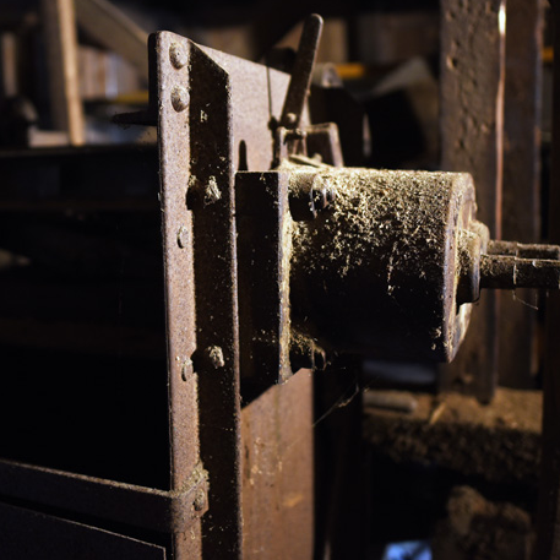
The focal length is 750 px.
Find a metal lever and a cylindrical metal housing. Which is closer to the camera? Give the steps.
Metal lever: at (297, 94), depth ≈ 58.7 cm
Cylindrical metal housing: at (386, 264), depth ≈ 49.0 cm
Compare the depths: 49.0 < 58.7
Answer: cylindrical metal housing
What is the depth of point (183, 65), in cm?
48.3
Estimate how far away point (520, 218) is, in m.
0.920
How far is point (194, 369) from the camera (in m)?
0.505
